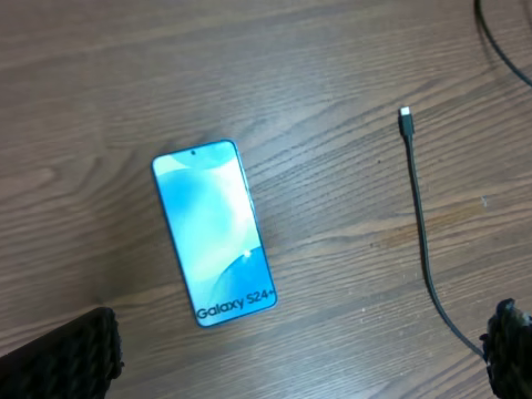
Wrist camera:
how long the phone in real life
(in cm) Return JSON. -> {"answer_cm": 15.5}
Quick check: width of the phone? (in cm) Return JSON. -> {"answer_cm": 7.4}
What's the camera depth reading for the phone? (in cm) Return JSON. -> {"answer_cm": 31.5}
